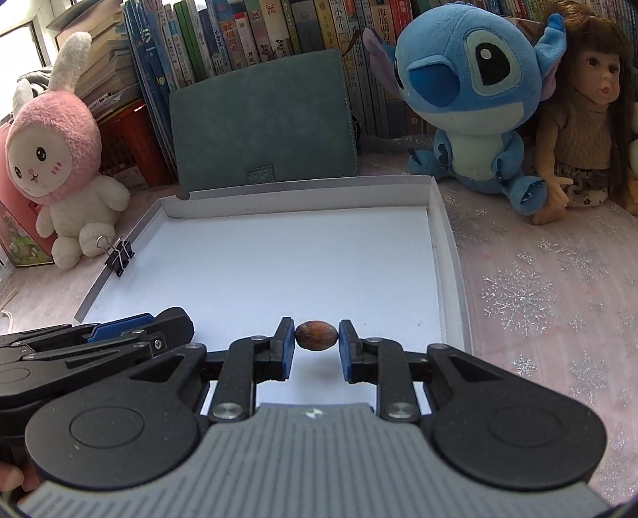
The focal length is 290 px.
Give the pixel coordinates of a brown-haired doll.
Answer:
[586, 111]

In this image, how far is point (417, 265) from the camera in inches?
8.43

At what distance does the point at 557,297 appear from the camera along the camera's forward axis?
0.17 meters

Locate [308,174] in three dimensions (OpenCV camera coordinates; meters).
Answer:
(-0.008, -0.083, 0.307)

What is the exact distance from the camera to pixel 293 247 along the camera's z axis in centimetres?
25.4

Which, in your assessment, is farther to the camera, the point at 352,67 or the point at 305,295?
the point at 352,67

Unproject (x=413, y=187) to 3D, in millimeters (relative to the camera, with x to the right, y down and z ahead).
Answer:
(86, -59, 248)

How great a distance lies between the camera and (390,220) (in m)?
0.25

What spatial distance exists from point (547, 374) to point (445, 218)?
133 mm

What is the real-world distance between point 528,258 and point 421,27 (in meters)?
0.21

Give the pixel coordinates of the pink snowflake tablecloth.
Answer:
(558,302)

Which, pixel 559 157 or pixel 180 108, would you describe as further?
pixel 180 108

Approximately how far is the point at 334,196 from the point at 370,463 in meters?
0.24

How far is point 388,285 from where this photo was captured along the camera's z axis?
8.17 inches

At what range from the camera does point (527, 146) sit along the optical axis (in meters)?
0.23

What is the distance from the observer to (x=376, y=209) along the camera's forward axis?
26.6 centimetres

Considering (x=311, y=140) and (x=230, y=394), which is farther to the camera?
(x=311, y=140)

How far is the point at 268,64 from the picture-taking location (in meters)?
0.28

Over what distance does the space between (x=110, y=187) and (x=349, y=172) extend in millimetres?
306
